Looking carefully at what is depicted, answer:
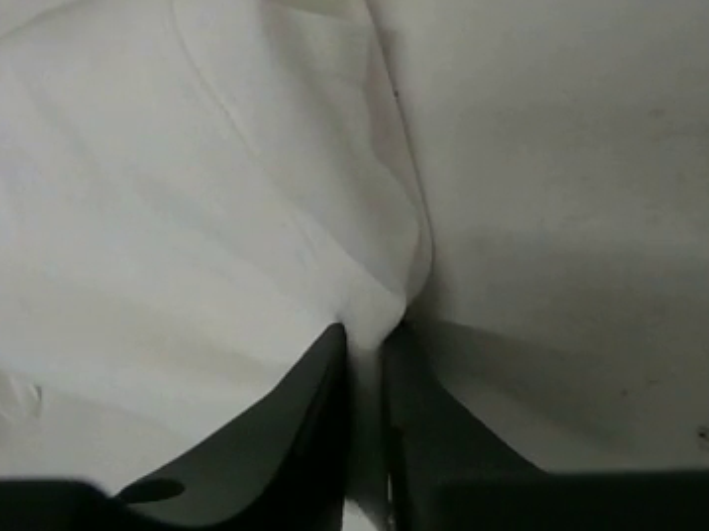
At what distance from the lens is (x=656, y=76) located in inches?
3.91

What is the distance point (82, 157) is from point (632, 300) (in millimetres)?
145

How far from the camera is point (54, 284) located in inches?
9.53

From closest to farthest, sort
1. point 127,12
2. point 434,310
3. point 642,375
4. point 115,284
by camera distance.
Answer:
1. point 642,375
2. point 434,310
3. point 127,12
4. point 115,284

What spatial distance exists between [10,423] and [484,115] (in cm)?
32.7

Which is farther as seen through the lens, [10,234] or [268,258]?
[10,234]

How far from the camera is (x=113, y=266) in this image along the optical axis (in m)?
0.210

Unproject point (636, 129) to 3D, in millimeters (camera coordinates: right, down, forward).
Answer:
(38, -18, 103)

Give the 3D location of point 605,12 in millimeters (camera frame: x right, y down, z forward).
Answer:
(34, -34, 102)

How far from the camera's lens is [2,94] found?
223mm

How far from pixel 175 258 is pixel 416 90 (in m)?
0.082

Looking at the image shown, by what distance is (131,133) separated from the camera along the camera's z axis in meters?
0.179

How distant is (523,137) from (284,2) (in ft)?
0.161

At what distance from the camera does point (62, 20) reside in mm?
197

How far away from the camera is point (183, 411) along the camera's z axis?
208 mm

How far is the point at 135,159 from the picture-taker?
0.598 feet

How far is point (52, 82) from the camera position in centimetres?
20.1

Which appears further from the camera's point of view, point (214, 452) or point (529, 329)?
point (529, 329)

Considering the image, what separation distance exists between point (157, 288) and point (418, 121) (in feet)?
0.307

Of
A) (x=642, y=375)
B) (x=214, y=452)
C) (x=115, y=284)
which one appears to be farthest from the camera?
(x=115, y=284)

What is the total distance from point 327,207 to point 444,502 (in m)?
0.107

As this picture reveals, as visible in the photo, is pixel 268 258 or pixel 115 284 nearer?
pixel 268 258

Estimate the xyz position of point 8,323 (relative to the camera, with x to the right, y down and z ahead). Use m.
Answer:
(-0.123, 0.021, 0.284)
